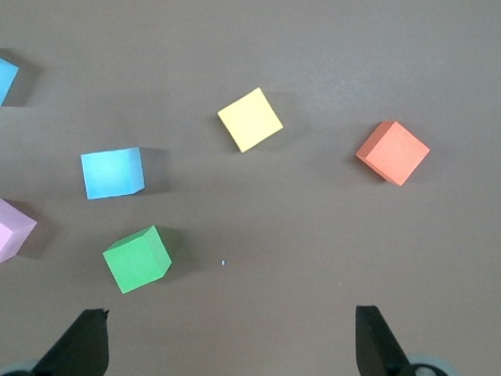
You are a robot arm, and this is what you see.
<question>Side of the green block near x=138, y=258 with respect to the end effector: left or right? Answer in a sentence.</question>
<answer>Aligning the TCP with the green block near x=138, y=258 requires a shift to the left.</answer>
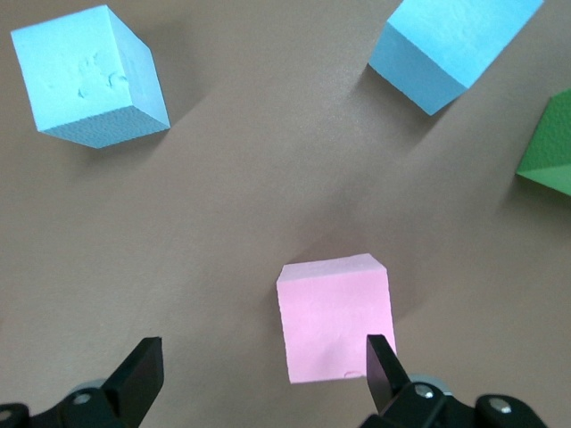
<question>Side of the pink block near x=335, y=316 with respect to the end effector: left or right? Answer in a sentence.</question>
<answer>Aligning the TCP with the pink block near x=335, y=316 requires a shift to the right.</answer>
